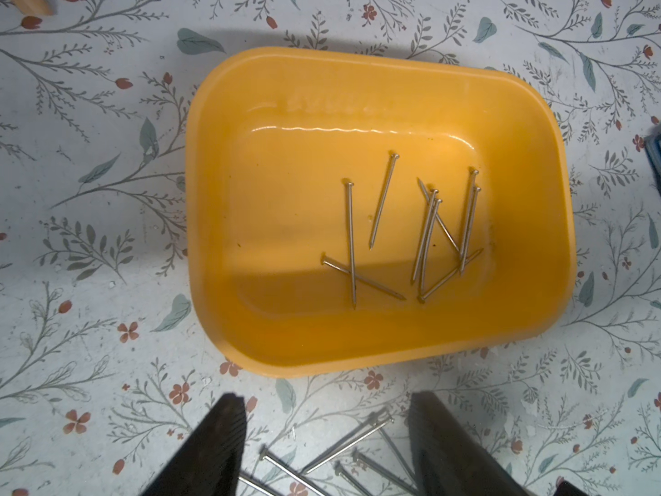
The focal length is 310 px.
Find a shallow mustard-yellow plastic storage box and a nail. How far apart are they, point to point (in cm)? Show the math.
Shallow mustard-yellow plastic storage box: at (301, 118), depth ~ 22.5 cm
Nail: at (395, 156), depth ~ 24.5 cm
Difference in the image plane ~ 7.6 cm
Depth difference = 24.5 - 22.5 = 2.0 cm
Straight-line distance = sqrt(difference in the image plane**2 + depth difference**2) = sqrt(7.6**2 + 2.0**2) = 7.9 cm
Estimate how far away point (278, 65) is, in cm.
17.1
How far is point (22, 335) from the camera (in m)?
0.179
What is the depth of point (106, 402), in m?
0.187
